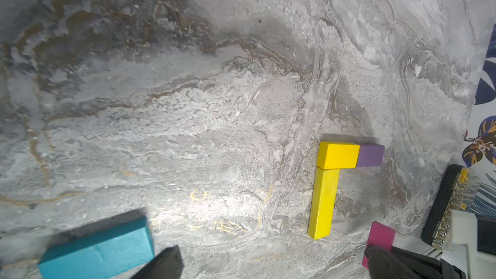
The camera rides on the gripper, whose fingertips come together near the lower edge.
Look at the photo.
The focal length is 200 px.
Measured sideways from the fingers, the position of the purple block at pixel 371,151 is 14 cm right.
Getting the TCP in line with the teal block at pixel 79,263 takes 13 cm left and 4 cm down.
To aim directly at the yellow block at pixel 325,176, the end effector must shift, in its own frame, down.
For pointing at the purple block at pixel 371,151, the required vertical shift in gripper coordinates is down.
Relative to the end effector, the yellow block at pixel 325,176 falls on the right.
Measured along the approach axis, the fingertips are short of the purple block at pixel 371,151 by 19 cm.
